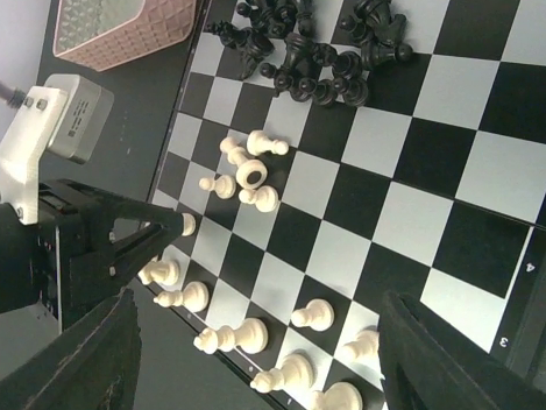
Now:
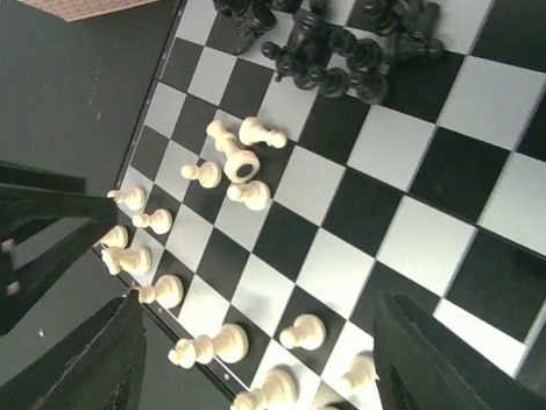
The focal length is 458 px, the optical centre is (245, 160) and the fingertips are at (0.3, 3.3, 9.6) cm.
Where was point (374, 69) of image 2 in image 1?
[356, 76]
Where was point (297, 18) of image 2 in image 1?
[288, 40]
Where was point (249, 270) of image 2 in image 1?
[265, 267]
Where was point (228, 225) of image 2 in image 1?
[244, 229]
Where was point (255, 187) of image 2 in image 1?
[264, 191]
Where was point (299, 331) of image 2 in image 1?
[309, 312]
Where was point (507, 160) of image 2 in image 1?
[474, 138]
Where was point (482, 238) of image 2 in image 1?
[460, 209]
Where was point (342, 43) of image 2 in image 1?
[324, 56]
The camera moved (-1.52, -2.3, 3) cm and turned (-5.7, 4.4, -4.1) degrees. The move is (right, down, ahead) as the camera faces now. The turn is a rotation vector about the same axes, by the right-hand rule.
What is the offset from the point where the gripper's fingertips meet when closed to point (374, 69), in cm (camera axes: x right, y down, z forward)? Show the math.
In image 1: (356, 76)
Lens distortion: small
With the camera's turn undone = (356, 76) rotated by (5.7, -4.4, 4.1) degrees = (329, 37)
Parallax in x = 329 − 374 = -45 px
Pixels from centre = 329 − 245 = 84 px
Depth = (focal length × move right − pixels from centre × move ahead) / parallax = (458 × (-1.52) − 84 × 3) / (-45) = (-696.16 − 252) / (-45) = -948.16 / (-45) = 21.1 cm
Right of the camera = (x − centre x) × depth / focal length = (374 − 245) × 21.1 / 458 = 5.9 cm
Down from the camera = (y − centre y) × depth / focal length = (69 − 160) × 21.1 / 458 = -4.2 cm
From the fingertips = (right, down, depth) − fingertips = (5.9, -4.2, 21.1) − (0.3, 3.3, 9.6) = (5.6, -7.5, 11.5) cm
Between the fingers? no
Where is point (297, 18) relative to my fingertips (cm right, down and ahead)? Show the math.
In image 1: (288, 40)
Lens distortion: small
With the camera's turn undone = (288, 40) rotated by (5.7, -4.4, 4.1) degrees = (264, -7)
Parallax in x = 264 − 297 = -33 px
Pixels from centre = 264 − 245 = 19 px
Depth = (focal length × move right − pixels from centre × move ahead) / parallax = (458 × (-1.52) − 19 × 3) / (-33) = (-696.16 − 57) / (-33) = -753.16 / (-33) = 22.8 cm
Right of the camera = (x − centre x) × depth / focal length = (297 − 245) × 22.8 / 458 = 2.6 cm
Down from the camera = (y − centre y) × depth / focal length = (18 − 160) × 22.8 / 458 = -7.1 cm
From the fingertips = (right, down, depth) − fingertips = (2.6, -7.1, 22.8) − (0.3, 3.3, 9.6) = (2.3, -10.4, 13.2) cm
Between the fingers? no
